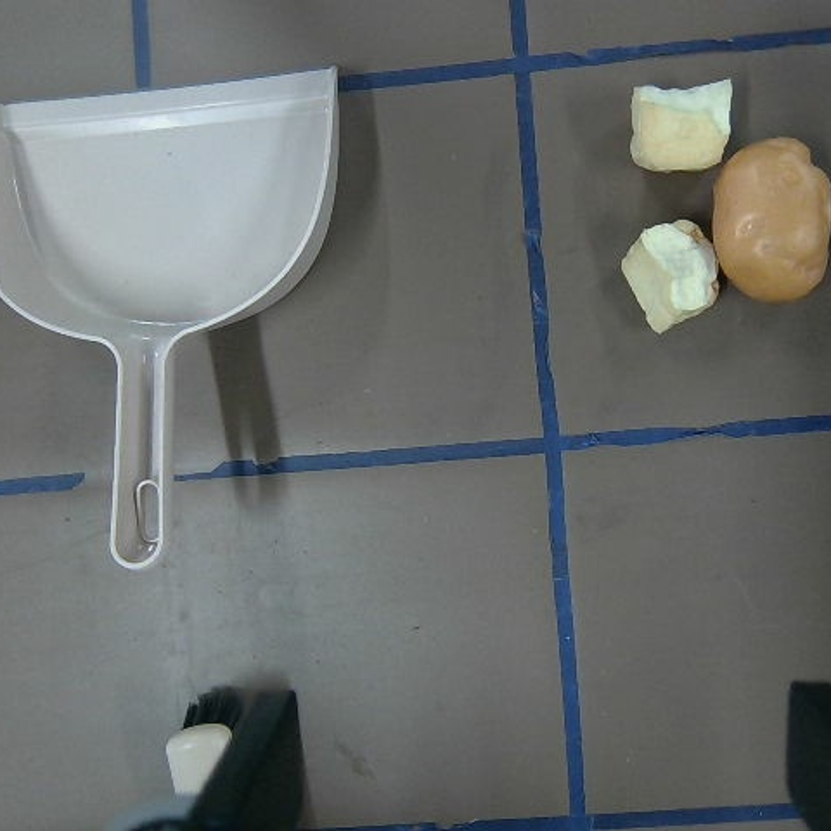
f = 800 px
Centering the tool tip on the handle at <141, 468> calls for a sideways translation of 204 millimetres left.
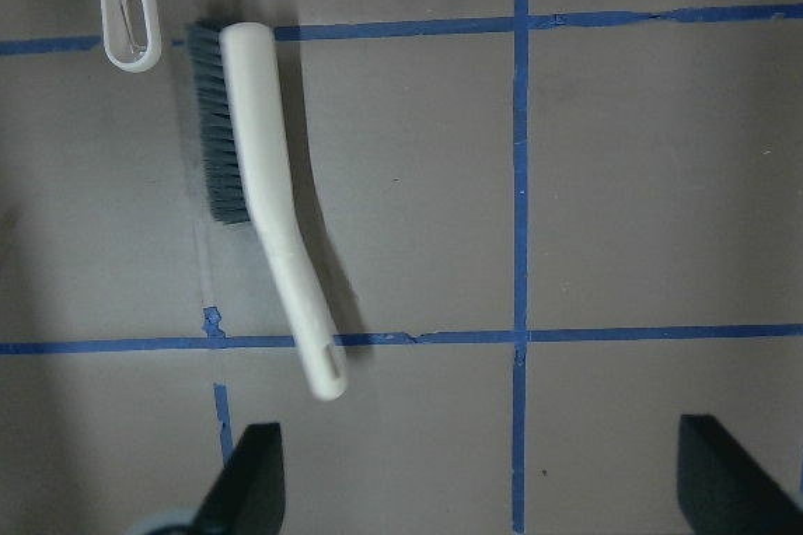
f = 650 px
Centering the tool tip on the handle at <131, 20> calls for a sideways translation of 218 millimetres left.
